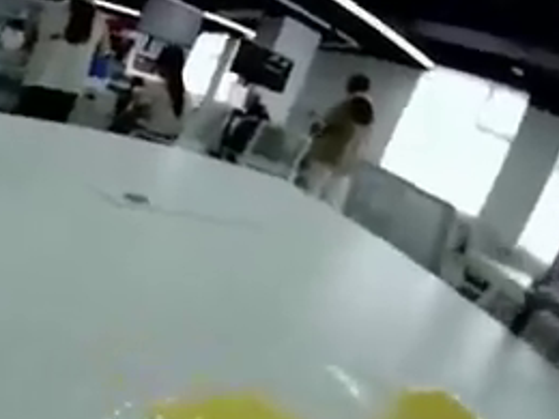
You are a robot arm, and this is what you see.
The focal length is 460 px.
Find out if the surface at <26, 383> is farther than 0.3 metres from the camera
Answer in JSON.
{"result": false}
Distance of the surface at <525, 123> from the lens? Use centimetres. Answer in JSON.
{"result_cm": 474.4}
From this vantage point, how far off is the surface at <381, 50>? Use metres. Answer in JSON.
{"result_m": 6.318}
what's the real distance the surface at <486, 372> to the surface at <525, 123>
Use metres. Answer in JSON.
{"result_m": 5.121}
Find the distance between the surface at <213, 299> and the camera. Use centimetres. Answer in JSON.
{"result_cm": 40.0}
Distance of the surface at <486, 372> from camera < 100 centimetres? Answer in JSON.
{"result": true}
